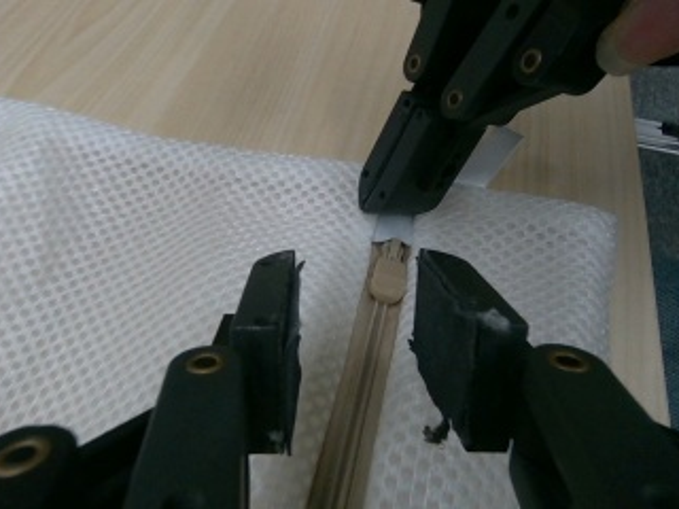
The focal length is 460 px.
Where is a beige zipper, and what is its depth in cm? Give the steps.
Pixel: (346, 452)
Edge pixels: (342, 371), (386, 381)
Size in pixels = sqrt((386 - 342)^2 + (381 - 371)^2) = 45 px
Actual size ≈ 1.2 cm
Depth = focal length * actual size / size in pixels = 460 * 1.2 / 45 = 12.3 cm
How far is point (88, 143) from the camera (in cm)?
16.6
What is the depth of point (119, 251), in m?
0.15
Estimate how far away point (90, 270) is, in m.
0.14
